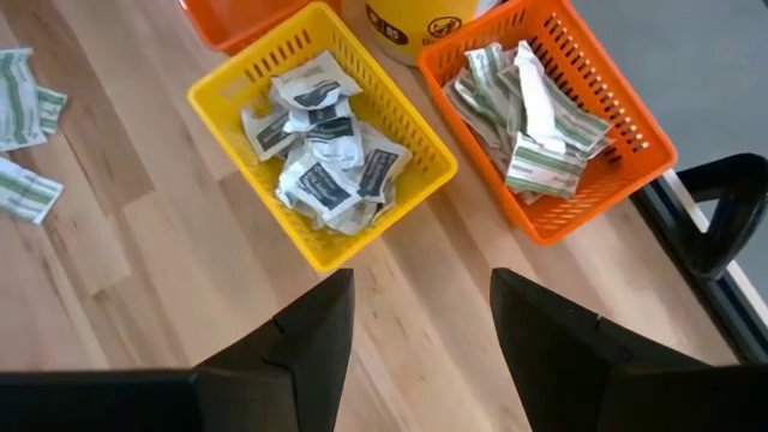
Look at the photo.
Find the gripper displacement, left-right and up-down in the camera view, that aligns it with the yellow basket near (233, 89). I need it in metres.
Answer: 0.121 m to the left / 0.043 m up.
The distance from the gripper fingertips to the long green-striped packet near (30, 192) is what? I need it in metres.
Answer: 0.348 m.
What's the distance from the claw tips to the orange basket near (543, 22)? I need it in metres.
Answer: 0.259 m.
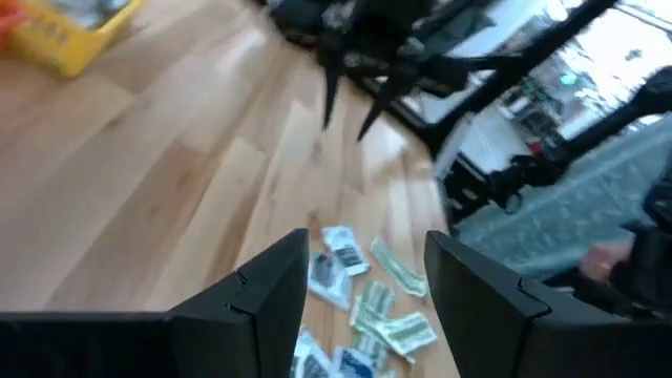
Find the gripper displacement, left-right and up-down in the camera view, that aligns it with the yellow basket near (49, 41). I need it in metres.
Answer: 0.212 m to the left / 0.074 m up.
The distance from the gripper fingertips to the green-and-white packet near (412, 281) is what? I need it in metres.
Answer: 0.320 m.
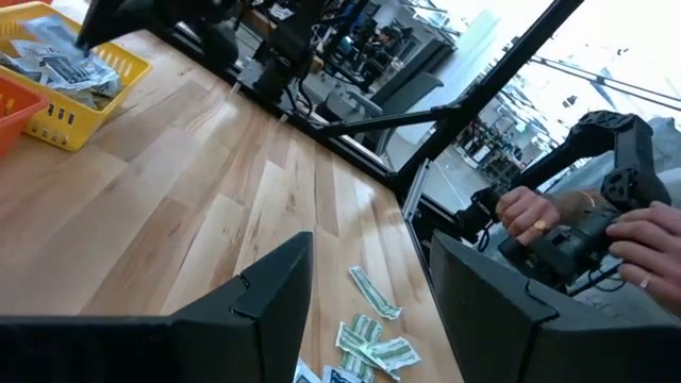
Find the gripper displacement, left-right and up-down in the camera view, that aligns it with the green-and-white packet near (388, 310). I need it in metres.
Answer: 0.048 m to the right / 0.233 m down.
The distance from the gripper fingertips to the red basket near (22, 102) is what? I need it in metres.
Answer: 0.297 m.
